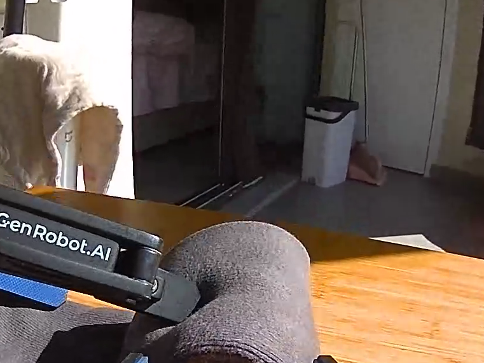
Would rotating the camera to the right push the white lidded bin near [329, 142] further from the centre of view?
A. no
B. yes
Answer: A
Suppose the white lidded bin near [329, 142] gets nudged to the left in the picture; would it end up more centred?
A. no
B. yes
Answer: B
